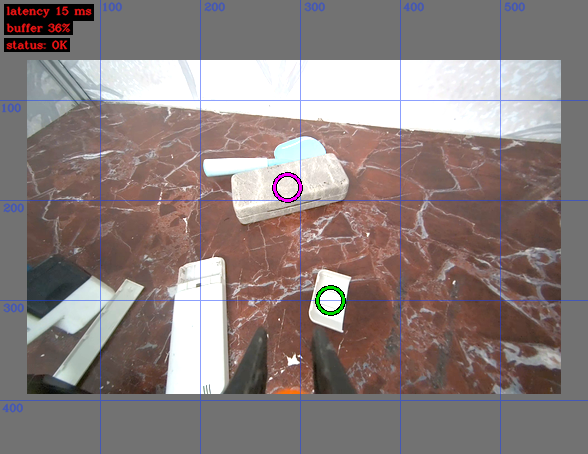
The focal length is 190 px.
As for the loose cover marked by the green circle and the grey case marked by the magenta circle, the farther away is the grey case.
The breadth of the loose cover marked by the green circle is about 0.04 m.
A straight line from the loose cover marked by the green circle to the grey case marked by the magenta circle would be 0.14 m long.
